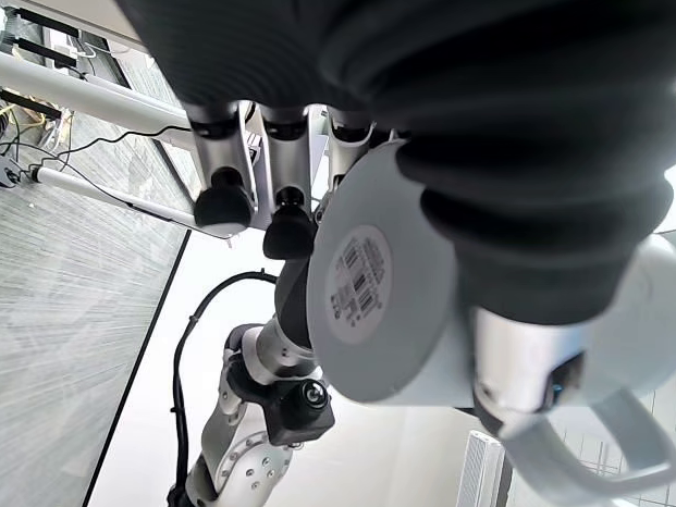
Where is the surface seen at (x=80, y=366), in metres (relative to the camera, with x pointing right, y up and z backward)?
(-1.293, -0.569, -1.735)

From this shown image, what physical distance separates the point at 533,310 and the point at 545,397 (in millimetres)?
24

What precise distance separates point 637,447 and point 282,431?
186mm

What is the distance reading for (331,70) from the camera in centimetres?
7.1

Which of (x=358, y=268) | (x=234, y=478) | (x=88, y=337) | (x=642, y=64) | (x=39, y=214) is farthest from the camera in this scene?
(x=88, y=337)

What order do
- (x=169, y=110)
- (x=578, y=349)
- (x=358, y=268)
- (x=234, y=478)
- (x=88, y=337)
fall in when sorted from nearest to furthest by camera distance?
(x=578, y=349) < (x=358, y=268) < (x=234, y=478) < (x=169, y=110) < (x=88, y=337)

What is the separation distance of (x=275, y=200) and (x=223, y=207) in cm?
2.6

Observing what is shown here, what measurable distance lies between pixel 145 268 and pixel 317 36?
2.432 metres

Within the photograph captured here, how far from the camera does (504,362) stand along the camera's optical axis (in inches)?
2.93

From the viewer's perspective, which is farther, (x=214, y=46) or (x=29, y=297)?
(x=29, y=297)

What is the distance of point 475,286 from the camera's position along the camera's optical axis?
7.3 centimetres

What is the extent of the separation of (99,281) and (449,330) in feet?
6.638

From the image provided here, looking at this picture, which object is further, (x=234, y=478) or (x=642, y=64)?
(x=234, y=478)

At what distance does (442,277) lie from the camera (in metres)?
0.079

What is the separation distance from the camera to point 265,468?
0.248m

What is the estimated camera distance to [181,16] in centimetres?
7.1

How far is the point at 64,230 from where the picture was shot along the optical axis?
136.8 centimetres

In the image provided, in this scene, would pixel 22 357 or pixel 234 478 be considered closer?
pixel 234 478

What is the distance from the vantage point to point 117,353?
83.13 inches

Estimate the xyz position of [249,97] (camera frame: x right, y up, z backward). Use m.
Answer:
(-0.023, 0.041, -0.093)

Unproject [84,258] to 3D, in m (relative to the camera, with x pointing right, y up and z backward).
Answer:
(-1.112, -0.024, -1.542)

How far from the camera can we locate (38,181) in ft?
3.851

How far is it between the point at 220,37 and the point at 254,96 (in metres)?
0.019
